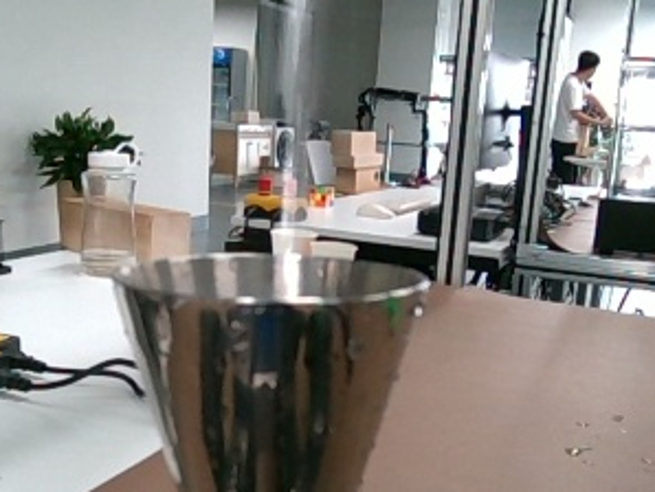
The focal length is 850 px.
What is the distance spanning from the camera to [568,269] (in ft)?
6.034

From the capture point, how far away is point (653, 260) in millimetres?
1865

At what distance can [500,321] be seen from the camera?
3.895 feet

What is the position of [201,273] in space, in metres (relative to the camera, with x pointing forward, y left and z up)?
(0.131, 0.019, -0.004)

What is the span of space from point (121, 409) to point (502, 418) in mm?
353

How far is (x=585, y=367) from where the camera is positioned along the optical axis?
0.981 meters

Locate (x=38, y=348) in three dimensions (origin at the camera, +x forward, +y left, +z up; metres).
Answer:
(0.945, 0.323, -0.115)

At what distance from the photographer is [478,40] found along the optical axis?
4.453 ft

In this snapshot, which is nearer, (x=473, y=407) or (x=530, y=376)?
(x=473, y=407)

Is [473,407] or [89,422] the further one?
[473,407]

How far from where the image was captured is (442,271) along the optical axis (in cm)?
144.6

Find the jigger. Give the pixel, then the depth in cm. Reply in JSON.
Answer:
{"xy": [269, 411], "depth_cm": 11.1}

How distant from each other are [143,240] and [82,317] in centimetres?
36.6

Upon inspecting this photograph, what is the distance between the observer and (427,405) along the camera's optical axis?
31.99 inches

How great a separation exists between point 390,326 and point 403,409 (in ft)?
2.309

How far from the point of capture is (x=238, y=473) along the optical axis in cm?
11.4

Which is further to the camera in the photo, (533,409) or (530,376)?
(530,376)

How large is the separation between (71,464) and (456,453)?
310mm
